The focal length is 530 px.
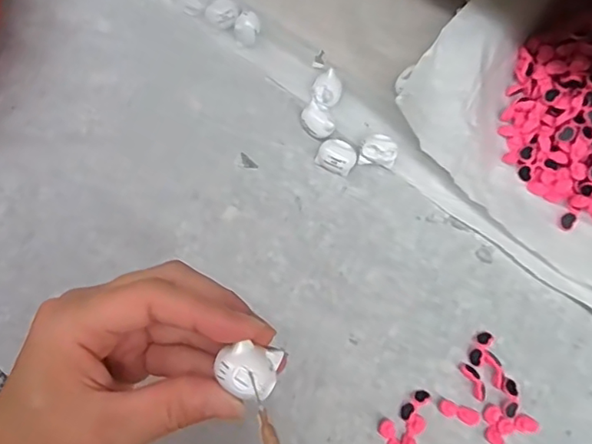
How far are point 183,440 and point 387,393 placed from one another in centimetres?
13.6

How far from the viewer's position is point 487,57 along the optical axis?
37.8cm

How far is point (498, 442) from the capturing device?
37.0 centimetres

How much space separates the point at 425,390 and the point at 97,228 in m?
0.243

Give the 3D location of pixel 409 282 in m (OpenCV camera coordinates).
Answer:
(0.072, 0.040, 0.381)

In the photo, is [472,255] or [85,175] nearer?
[85,175]

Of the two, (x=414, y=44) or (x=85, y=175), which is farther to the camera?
(x=414, y=44)

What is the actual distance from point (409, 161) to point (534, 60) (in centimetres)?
10.7

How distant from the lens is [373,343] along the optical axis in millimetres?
370

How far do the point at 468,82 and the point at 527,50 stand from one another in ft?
0.186

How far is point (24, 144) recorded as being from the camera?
354 millimetres

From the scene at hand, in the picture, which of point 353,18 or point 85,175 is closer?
point 85,175

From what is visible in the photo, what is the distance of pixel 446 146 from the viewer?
36.9 cm

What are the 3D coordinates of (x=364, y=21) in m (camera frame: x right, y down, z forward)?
(0.047, -0.151, 0.401)

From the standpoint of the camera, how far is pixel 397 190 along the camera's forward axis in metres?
0.395

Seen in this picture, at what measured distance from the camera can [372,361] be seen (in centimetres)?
36.7

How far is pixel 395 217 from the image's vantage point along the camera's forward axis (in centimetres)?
39.1

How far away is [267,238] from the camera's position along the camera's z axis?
0.371 metres

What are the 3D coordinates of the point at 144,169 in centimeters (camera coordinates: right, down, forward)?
(-11.0, -3.8, 36.2)

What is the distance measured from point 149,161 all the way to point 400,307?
0.199 metres

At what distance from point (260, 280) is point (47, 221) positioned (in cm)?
15.6
